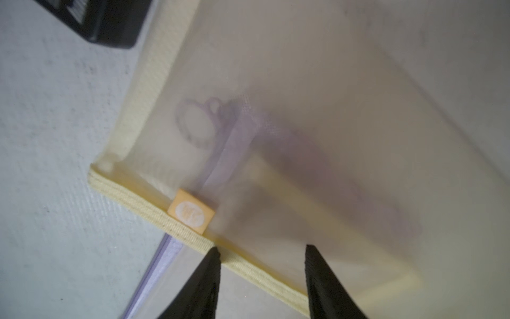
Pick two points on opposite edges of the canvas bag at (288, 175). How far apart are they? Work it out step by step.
Actual size ≈ 12.8 cm
Edges: (231, 269), (370, 42)
Apparent size = sqrt((370 - 231)^2 + (269 - 42)^2) = 266 px
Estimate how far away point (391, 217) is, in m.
0.103
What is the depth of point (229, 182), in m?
0.096
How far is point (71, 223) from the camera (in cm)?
12.1
